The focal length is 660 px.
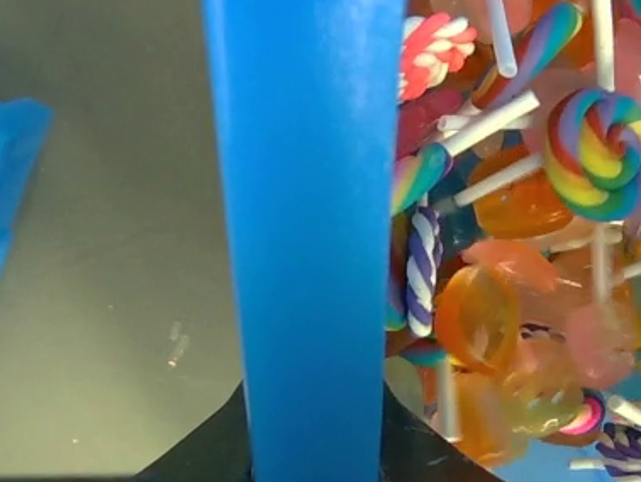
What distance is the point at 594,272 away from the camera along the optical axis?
0.159 metres

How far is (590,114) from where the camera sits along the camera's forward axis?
0.443 feet

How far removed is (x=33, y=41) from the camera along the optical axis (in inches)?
8.01

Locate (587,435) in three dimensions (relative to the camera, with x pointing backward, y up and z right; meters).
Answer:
(-0.162, -0.048, 0.066)

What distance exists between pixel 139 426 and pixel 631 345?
17.7cm

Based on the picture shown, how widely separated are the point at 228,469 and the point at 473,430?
0.298 feet

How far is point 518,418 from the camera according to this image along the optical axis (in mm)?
151

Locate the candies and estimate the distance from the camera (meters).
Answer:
(563,209), 0.145 meters

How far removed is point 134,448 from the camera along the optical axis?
25.4 cm

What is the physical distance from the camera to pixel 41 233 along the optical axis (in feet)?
0.735

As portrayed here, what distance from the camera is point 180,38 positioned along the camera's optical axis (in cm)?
20.4

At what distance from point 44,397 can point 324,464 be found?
0.215m

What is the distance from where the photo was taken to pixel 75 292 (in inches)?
9.11

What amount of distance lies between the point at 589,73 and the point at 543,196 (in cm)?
2.7

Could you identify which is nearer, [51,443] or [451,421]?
[451,421]

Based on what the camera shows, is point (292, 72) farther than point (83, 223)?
No

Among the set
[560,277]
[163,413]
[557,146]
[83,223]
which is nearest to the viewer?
[557,146]

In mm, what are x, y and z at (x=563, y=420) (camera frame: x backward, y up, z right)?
(-153, -42, 57)
